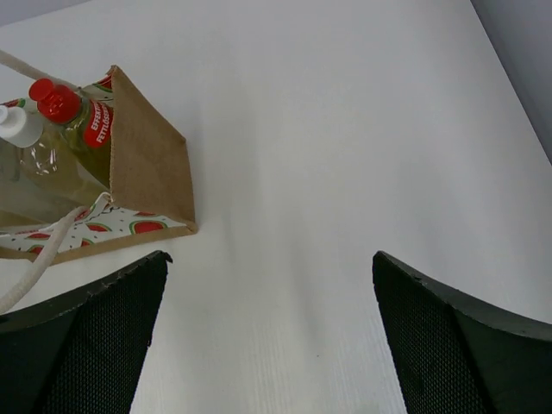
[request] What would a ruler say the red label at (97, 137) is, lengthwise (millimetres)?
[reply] I'd say 40 millimetres.
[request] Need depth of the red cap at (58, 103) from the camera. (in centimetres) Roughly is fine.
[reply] About 26 centimetres.
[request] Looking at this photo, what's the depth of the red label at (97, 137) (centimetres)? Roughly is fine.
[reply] The depth is 29 centimetres.
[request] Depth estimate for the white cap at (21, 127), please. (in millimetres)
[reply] About 283 millimetres from the camera.
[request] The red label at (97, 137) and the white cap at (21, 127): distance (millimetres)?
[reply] About 60 millimetres.
